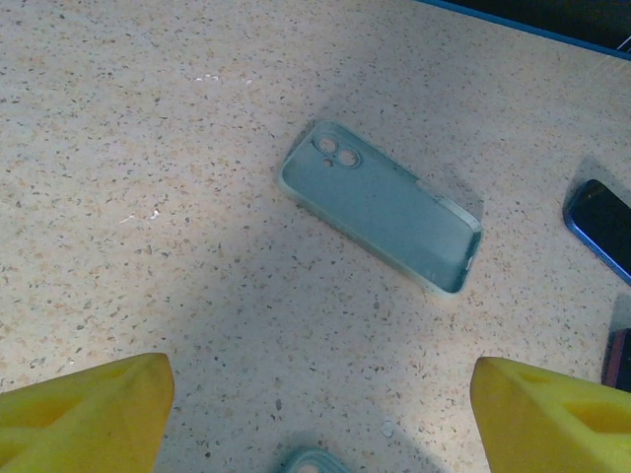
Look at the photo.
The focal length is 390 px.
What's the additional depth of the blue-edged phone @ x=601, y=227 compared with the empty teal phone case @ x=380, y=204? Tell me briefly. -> 1.9 inches behind.
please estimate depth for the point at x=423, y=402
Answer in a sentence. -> I'd estimate 8.9 inches.
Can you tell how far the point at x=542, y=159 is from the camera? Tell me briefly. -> Close to 14.3 inches.
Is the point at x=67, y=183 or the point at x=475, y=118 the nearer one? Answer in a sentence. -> Pretty sure it's the point at x=67, y=183.
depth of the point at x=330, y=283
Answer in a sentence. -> It's roughly 9.6 inches from the lens.
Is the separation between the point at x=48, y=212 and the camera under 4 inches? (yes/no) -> no
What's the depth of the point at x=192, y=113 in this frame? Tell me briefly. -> About 10.7 inches from the camera.
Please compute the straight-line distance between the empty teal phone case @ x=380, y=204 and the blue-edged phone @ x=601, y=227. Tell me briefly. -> About 8.1 inches.
